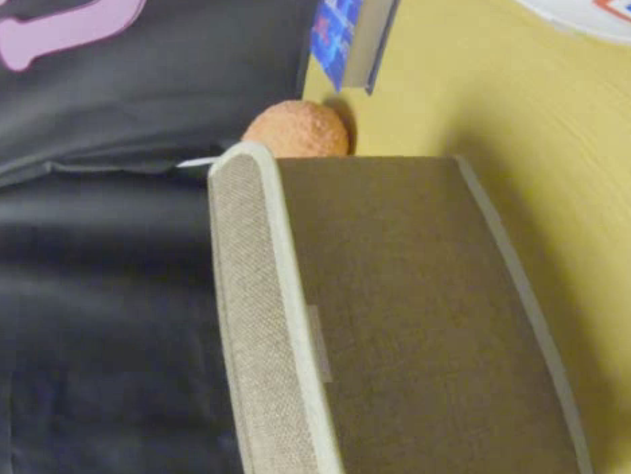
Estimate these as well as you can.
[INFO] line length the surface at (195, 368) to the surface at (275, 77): 63.8 cm.
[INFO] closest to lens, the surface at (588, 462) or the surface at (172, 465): The surface at (588, 462).
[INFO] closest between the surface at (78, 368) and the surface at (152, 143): The surface at (78, 368).
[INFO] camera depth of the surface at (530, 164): 24.4 cm.
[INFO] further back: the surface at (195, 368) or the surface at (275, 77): The surface at (275, 77).
